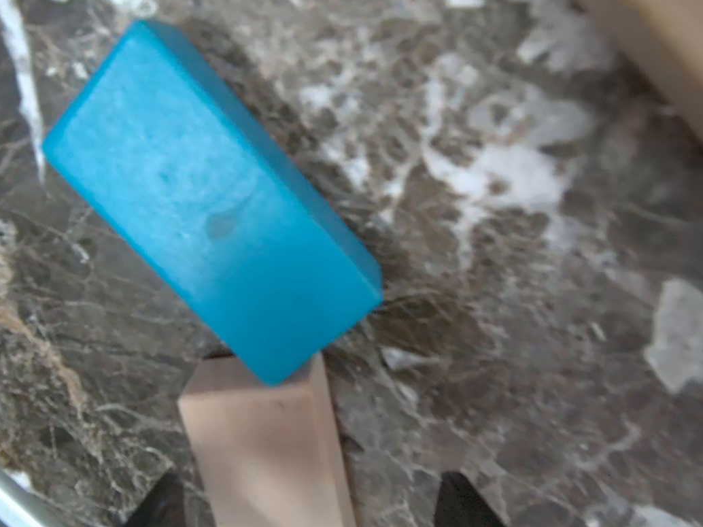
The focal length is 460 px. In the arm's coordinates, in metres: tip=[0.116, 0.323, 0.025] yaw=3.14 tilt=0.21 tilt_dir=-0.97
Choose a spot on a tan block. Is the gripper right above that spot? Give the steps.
Tan block: pixel (265, 438)
Where the gripper would land: (312, 490)
Error right in the picture ≈ -0.010 m
Error up in the picture ≈ 0.012 m
Picture right, in the arm's axes = (cos(yaw), sin(yaw)) = (cos(3.14), sin(3.14)) = (-1.000, 0.002)
Picture up, in the arm's axes = (-sin(yaw), cos(yaw)) = (-0.002, -1.000)
Move = error right × picture right + error up × picture up = -0.010 × (-1.000, 0.002) + 0.012 × (-0.002, -1.000) = (0.010, -0.012) m
New position = tip + move = (0.116, 0.323) + (0.010, -0.012) = (0.126, 0.311) m
Distance to move = √(0.010² + (-0.012)²) = 0.016 m
Lined up (within 0.02 m)? 0.016 < 0.02, so yes
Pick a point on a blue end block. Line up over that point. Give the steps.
Blue end block: pixel (156, 144)
Where the gripper would land: (312, 490)
Error right in the picture ≈ -0.026 m
Error up in the picture ≈ 0.068 m
Picture right, in the arm's axes = (cos(yaw), sin(yaw)) = (cos(3.14), sin(3.14)) = (-1.000, 0.002)
Picture up, in the arm's axes = (-sin(yaw), cos(yaw)) = (-0.002, -1.000)
Move = error right × picture right + error up × picture up = -0.026 × (-1.000, 0.002) + 0.068 × (-0.002, -1.000) = (0.026, -0.068) m
New position = tip + move = (0.116, 0.323) + (0.026, -0.068) = (0.142, 0.255) m
Distance to move = √(0.026² + (-0.068)²) = 0.073 m
Lined up before the move (within 0.02 m)? 0.073 ≥ 0.02, so no
